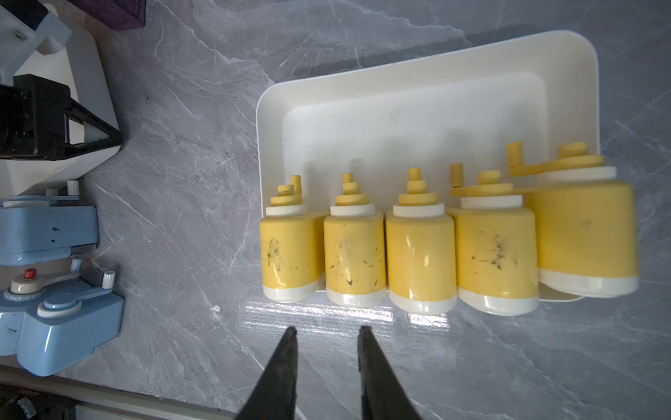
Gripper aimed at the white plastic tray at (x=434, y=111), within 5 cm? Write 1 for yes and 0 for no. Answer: 0
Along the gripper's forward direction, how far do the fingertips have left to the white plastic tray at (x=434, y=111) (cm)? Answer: 18.0
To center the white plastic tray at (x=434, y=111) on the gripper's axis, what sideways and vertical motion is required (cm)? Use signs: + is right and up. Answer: 10.1, 6.2
